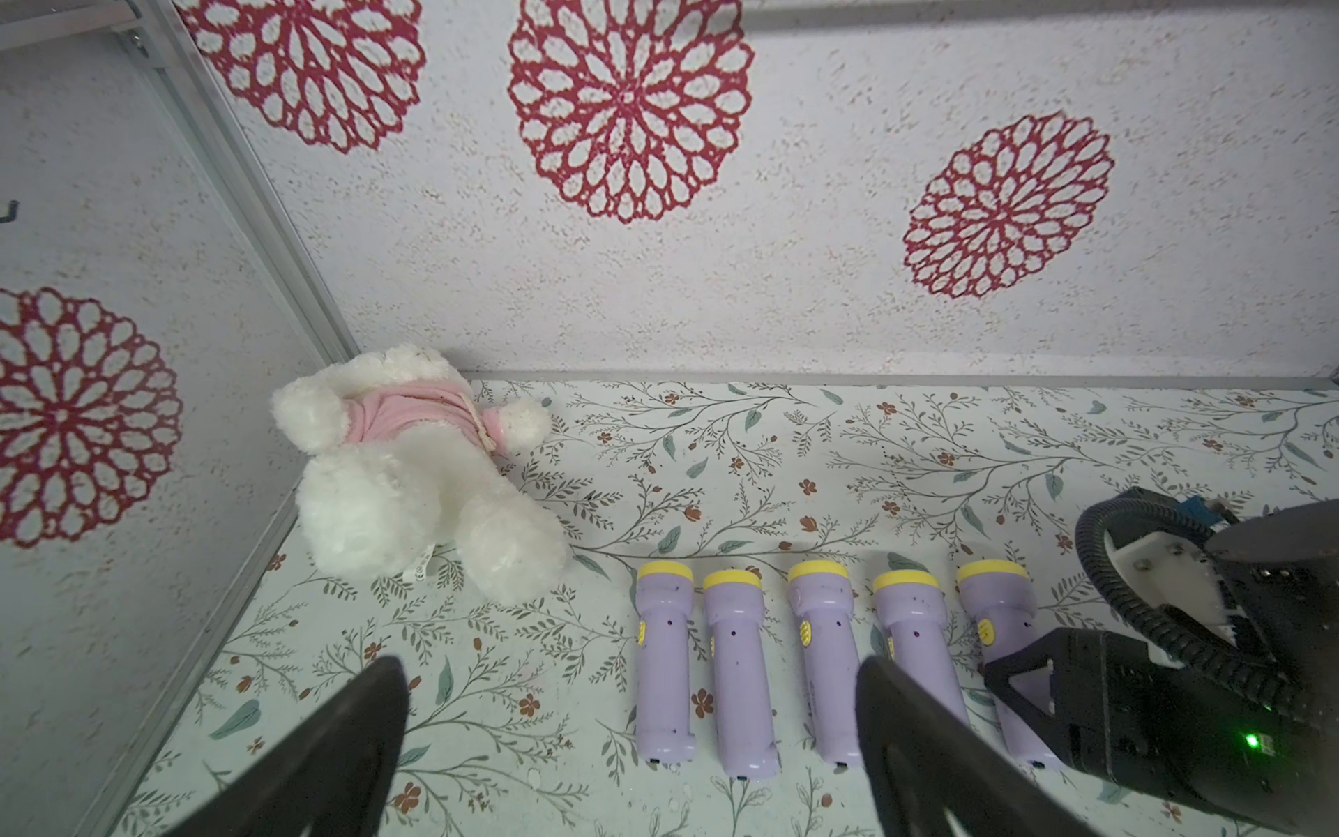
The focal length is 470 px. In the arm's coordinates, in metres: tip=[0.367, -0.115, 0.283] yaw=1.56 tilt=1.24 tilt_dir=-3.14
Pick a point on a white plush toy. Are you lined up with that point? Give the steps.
White plush toy: at (402, 489)
Spot straight below the gripper: (653, 831)
Error right in the image ≈ -0.142 m
Error up in the image ≈ 0.132 m
Image right, in the arm's axes = (cos(yaw), sin(yaw)) = (cos(1.56), sin(1.56)) = (0.011, 1.000)
Image up, in the arm's axes = (-sin(yaw), cos(yaw)) = (-1.000, 0.011)
Move = error right × image right + error up × image up = -0.142 × (0.011, 1.000) + 0.132 × (-1.000, 0.011) = (-0.134, -0.141) m
New position = tip + move = (0.367, -0.115) + (-0.134, -0.141) = (0.233, -0.256) m
Length of the move = √((-0.134)² + (-0.141)²) = 0.195 m
Lined up (within 0.02 m)? 0.195 ≥ 0.02, so no
